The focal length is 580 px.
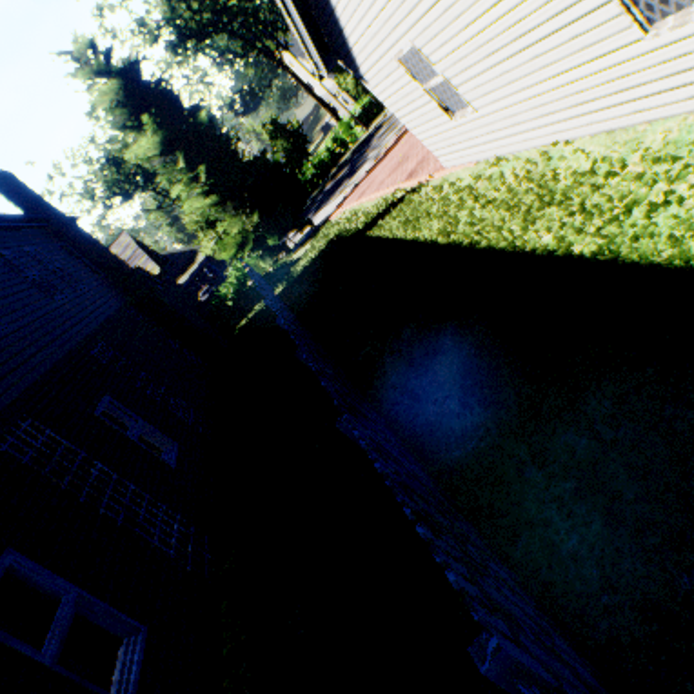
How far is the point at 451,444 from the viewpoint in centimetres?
570

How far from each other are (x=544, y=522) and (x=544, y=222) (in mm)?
4179

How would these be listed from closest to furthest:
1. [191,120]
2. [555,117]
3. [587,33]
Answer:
1. [587,33]
2. [555,117]
3. [191,120]

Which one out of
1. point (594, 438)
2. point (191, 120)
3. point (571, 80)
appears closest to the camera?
point (594, 438)

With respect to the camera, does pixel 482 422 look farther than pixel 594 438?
Yes

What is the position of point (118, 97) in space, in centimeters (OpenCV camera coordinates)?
(-1108, -1218, 2778)

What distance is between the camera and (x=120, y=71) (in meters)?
26.5

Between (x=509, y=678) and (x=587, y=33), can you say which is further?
(x=587, y=33)

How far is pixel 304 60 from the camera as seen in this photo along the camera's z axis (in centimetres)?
6002

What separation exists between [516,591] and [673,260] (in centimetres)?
304

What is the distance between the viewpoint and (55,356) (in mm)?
10053

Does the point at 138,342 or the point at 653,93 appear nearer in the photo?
the point at 653,93

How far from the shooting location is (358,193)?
890 inches

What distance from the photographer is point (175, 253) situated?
56015mm

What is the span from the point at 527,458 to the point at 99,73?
1162 inches

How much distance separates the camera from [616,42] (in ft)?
20.0

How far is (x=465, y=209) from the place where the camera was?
964cm

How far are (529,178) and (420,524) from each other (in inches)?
266

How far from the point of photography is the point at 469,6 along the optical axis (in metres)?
7.32

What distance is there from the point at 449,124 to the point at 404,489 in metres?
8.88

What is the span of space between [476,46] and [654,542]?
23.0ft

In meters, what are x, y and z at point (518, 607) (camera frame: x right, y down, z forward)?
(0.91, 1.38, 3.14)

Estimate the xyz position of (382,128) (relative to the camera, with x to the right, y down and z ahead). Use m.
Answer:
(2.54, -15.66, 40.92)
